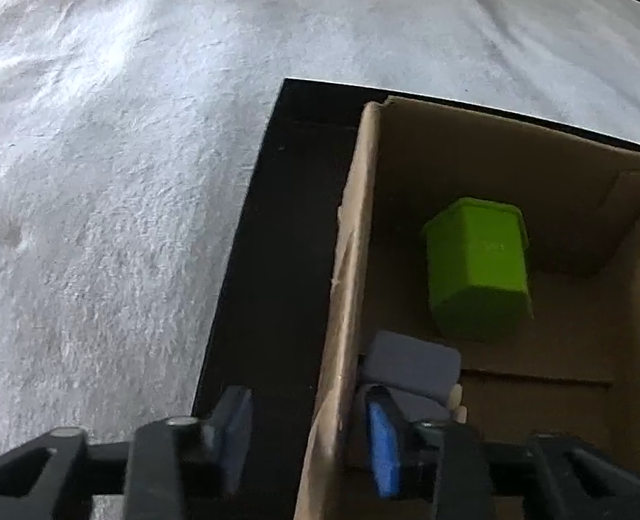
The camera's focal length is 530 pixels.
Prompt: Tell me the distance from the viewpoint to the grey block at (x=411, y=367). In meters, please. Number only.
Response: 0.19

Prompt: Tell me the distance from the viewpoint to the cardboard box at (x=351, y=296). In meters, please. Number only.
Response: 0.15

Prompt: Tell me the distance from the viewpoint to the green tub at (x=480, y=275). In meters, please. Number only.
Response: 0.21

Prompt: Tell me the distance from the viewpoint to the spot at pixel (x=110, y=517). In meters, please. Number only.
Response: 0.18

